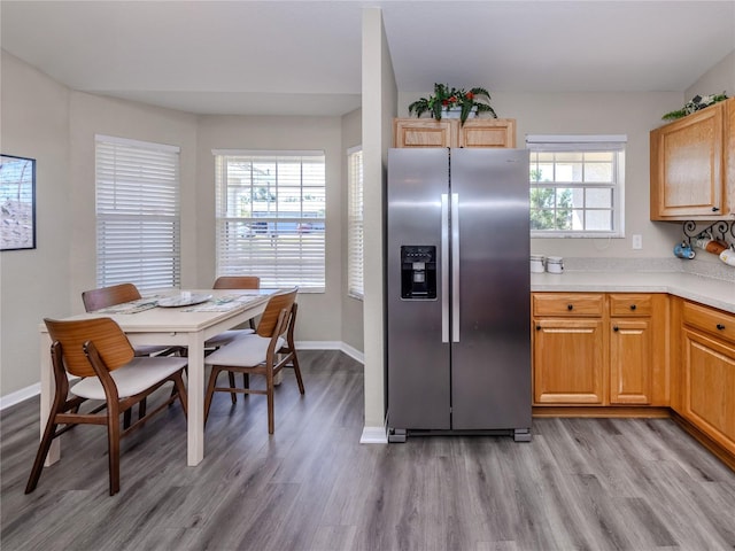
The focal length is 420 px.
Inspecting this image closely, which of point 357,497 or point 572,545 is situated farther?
point 357,497

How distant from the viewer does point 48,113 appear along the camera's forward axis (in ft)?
11.3

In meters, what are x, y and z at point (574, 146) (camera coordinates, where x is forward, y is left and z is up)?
(3.53, -1.76, 1.10)

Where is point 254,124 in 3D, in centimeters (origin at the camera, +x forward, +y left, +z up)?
(449, 122, 163)

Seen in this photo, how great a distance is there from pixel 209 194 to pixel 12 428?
2693 millimetres

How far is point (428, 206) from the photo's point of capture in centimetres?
244

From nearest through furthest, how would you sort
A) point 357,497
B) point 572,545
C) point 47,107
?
point 572,545
point 357,497
point 47,107

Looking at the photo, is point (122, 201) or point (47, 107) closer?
point (47, 107)

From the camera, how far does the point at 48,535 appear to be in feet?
5.68

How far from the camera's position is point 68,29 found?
276cm

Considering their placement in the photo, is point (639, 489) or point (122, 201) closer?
point (639, 489)

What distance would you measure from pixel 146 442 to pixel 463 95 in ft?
10.6

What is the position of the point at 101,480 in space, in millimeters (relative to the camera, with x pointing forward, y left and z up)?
(2127, 1360, -1049)

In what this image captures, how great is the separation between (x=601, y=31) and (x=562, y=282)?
163cm

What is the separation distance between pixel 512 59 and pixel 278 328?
2537mm

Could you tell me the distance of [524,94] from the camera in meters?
3.55

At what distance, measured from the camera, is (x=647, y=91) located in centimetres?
345

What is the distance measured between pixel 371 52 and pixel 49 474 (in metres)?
2.92

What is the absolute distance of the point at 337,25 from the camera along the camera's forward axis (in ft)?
8.79

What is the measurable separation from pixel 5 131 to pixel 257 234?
7.23 ft

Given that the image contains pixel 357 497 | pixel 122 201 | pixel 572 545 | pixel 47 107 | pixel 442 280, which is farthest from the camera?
pixel 122 201

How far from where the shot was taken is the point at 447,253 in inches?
95.4

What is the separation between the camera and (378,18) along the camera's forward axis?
2.49 metres
